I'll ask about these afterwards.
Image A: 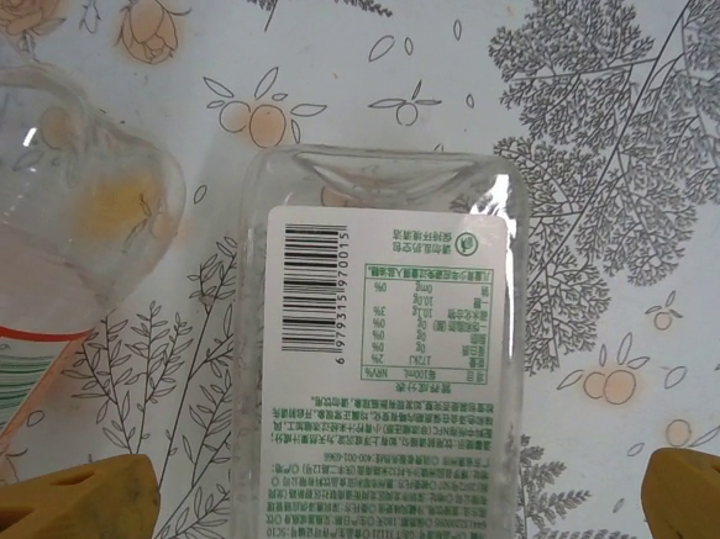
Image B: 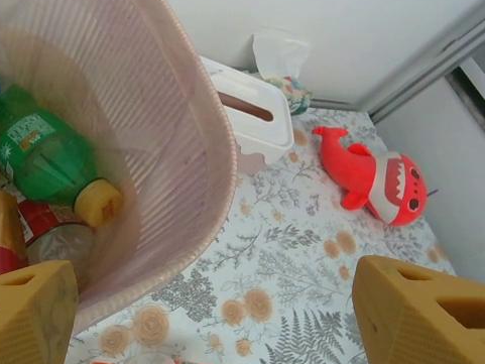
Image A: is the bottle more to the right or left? Left.
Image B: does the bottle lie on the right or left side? Left.
